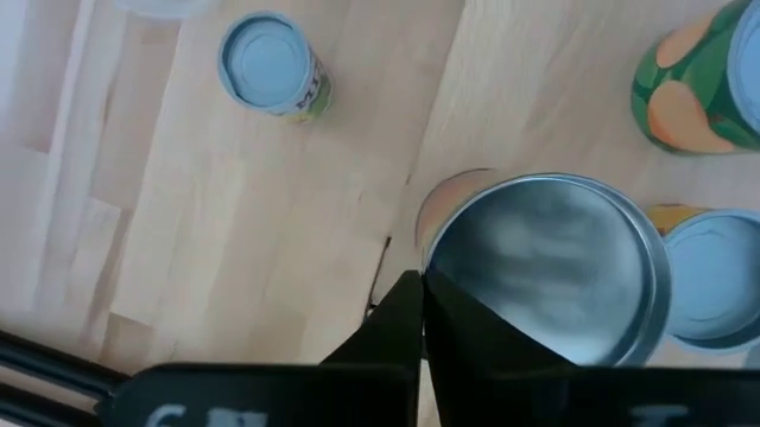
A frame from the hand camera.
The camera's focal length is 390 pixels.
Prompt: To crop the silvery-topped can near <273, 72> out of this picture while leaving the green-and-orange can near <695, 94> in, which edge, left or right, should the crop come from?
Response: Left.

Prompt: Would the green-and-orange can near <695, 94> need a longer hook than the silvery-topped can near <273, 72> to pull it in to the camera?
Response: No.

Prompt: Assuming x increases rightward, does the green-and-orange can near <695, 94> have a smaller x-coordinate than the image's centre pixel?
Response: No.

Prompt: If you set aside whichever of the green-and-orange can near <695, 94> and the silvery-topped can near <273, 72> is farther from the camera, is the silvery-topped can near <273, 72> what remains?
Response: No.

